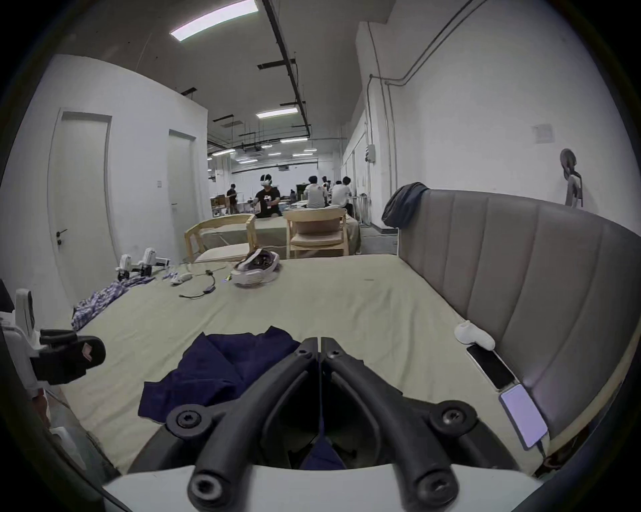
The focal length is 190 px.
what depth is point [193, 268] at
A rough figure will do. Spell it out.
One hundred four centimetres
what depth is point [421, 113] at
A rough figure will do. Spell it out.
Two hundred thirty-three centimetres
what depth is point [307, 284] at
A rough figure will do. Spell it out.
Seventy-eight centimetres
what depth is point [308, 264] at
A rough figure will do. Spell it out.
One hundred centimetres
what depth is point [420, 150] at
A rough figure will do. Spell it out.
Two hundred seventy-three centimetres
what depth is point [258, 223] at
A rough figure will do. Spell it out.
Two hundred fifty-two centimetres
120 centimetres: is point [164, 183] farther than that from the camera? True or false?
True
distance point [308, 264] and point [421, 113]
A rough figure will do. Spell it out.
Three hundred thirty-four centimetres
